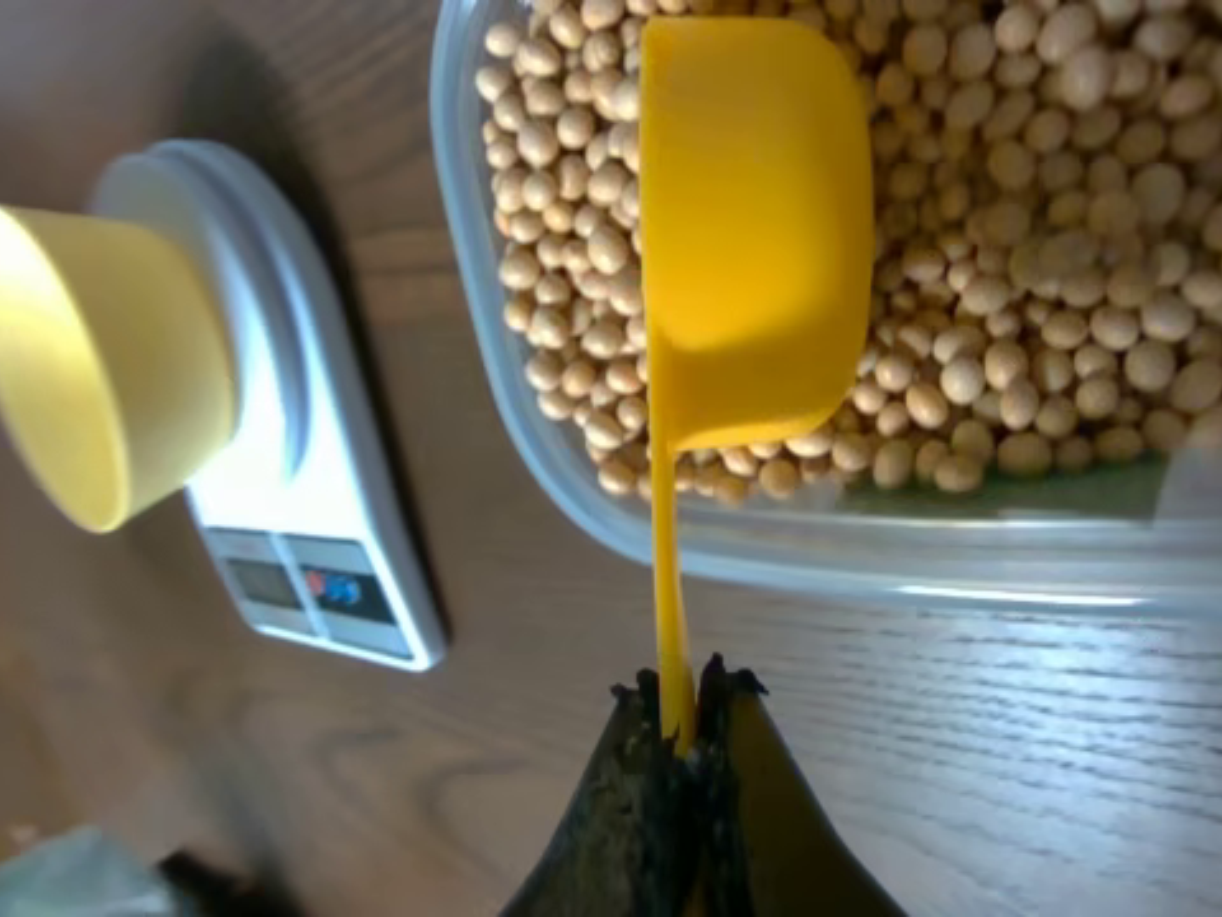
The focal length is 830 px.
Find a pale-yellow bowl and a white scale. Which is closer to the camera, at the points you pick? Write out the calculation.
Pale-yellow bowl: pixel (87, 301), depth ≈ 25.6 cm
White scale: pixel (296, 500), depth ≈ 33.3 cm
Depths: 25.6 < 33.3
Closer to the camera: pale-yellow bowl
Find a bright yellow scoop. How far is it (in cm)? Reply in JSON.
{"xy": [754, 138], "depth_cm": 10.4}
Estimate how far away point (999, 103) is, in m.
0.121
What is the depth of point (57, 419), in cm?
33.4
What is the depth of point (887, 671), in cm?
21.6
